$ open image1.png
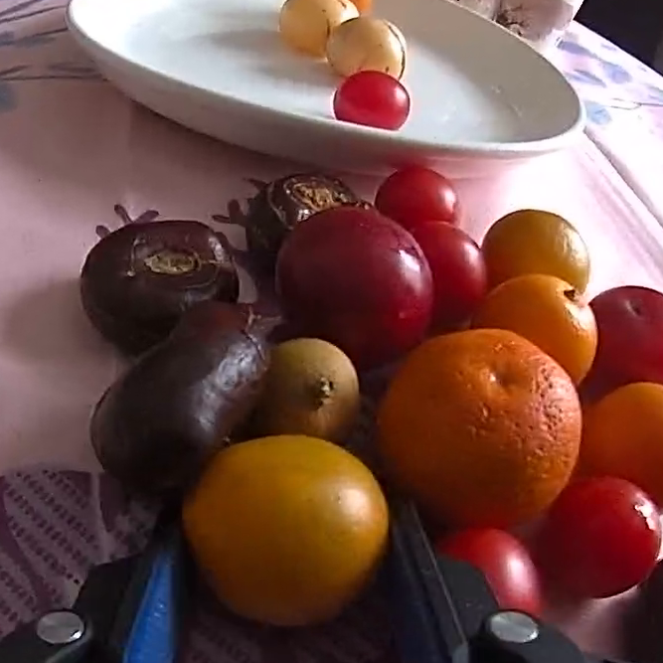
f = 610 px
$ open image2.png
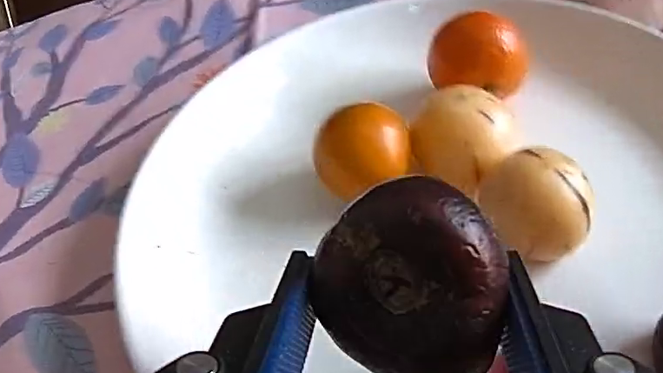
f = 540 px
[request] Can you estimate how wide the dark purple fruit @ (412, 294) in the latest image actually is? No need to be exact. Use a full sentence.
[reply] The true width of the dark purple fruit @ (412, 294) in the latest image is 4 centimeters.
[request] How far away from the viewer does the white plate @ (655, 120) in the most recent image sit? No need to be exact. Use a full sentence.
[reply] The white plate @ (655, 120) in the most recent image is at a depth of 23 centimeters.
